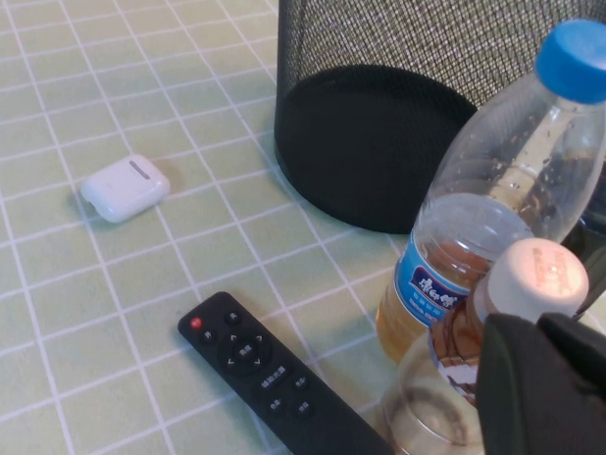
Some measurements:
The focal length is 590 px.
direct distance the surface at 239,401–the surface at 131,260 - 123 millimetres
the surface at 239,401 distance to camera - 344 millimetres
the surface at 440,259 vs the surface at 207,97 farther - the surface at 207,97
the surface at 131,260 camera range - 397 millimetres
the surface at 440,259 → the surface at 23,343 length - 248 millimetres
